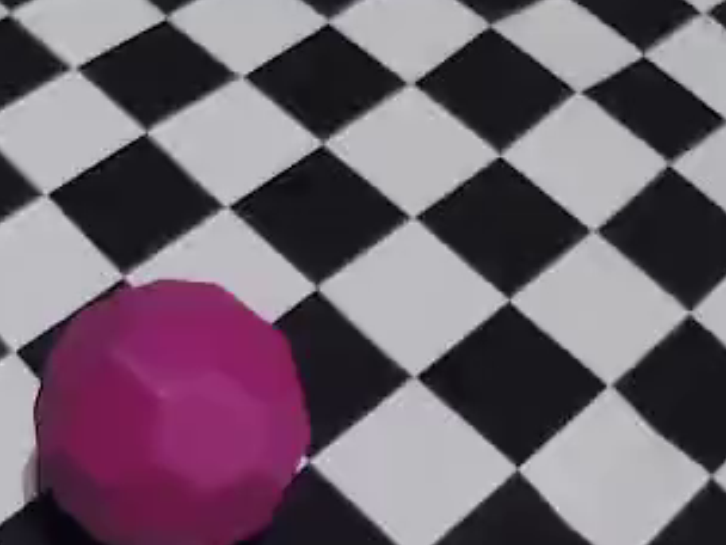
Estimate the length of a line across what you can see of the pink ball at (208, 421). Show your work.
Physical span: about 3.2 cm
Endpoints: (37, 421), (306, 421)
Apparent span = 306 - 37 = 269 px
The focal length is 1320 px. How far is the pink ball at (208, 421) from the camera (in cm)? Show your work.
Depth = focal length * physical span / apparent span = 1320 * 3.2 / 269 = 15.7 cm
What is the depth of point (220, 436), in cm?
14.7
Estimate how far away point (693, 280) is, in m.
0.195
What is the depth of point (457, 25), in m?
0.218
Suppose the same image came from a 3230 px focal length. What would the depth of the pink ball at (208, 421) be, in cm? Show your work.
Depth = focal length * physical span / apparent span = 3230 * 3.2 / 269 = 38.4 cm
